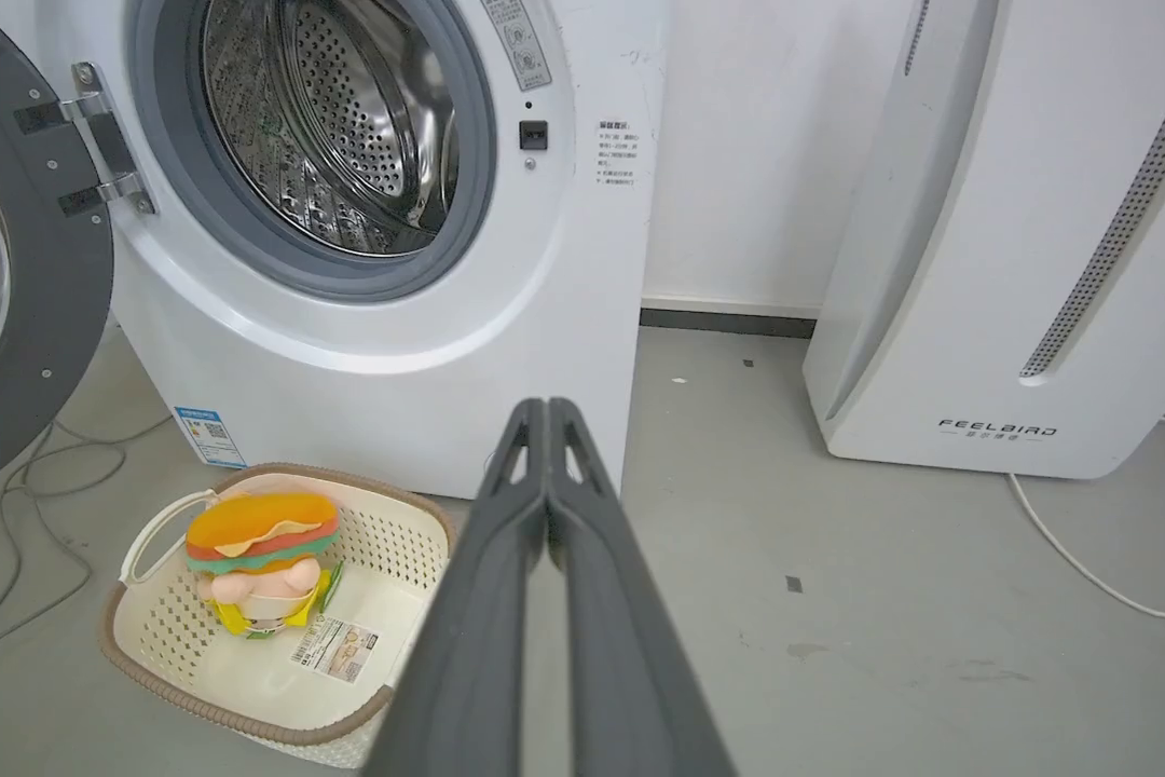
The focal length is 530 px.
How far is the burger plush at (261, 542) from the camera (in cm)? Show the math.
Actual size ≈ 14.8 cm
Edges: (261, 494), (261, 630)
Apparent size = 630 - 494 = 136 px
Depth = focal length × actual size / apparent size = 530 × 14.8 / 136 = 57.7 cm
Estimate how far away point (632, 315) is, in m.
0.49
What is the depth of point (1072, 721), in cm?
49.0
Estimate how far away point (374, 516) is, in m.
0.60
